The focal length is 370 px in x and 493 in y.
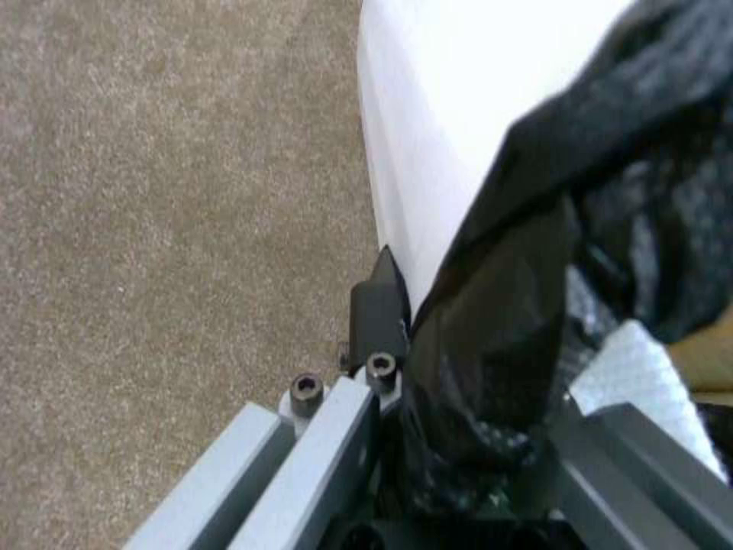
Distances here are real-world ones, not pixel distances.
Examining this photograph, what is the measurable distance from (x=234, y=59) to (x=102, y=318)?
184mm

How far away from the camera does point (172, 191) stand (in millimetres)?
276

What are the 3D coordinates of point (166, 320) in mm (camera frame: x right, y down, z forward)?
(-139, 26, 261)

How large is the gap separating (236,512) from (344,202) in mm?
286

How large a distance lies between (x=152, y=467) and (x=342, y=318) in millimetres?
159

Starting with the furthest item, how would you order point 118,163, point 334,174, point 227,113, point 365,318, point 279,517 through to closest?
point 334,174
point 227,113
point 118,163
point 365,318
point 279,517

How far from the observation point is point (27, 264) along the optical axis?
0.231 metres

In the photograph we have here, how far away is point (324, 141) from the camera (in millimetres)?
341

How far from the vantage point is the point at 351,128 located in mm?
356

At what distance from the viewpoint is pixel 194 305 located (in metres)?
0.271

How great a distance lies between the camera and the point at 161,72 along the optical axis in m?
0.286

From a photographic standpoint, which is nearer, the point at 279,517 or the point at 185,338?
the point at 279,517

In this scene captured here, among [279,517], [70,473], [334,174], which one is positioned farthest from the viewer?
[334,174]

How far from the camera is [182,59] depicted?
0.295 metres

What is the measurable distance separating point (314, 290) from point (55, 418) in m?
0.181

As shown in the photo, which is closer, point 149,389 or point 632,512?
point 632,512

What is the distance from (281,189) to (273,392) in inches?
4.93

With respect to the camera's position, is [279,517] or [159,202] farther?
[159,202]

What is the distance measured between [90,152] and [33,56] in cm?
5.8

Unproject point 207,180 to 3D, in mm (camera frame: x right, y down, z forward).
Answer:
(-122, -53, 289)

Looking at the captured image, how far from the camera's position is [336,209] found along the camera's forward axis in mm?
335

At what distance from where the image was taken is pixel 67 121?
253 mm

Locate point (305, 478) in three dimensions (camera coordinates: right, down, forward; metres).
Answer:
(-0.011, 0.027, 0.066)
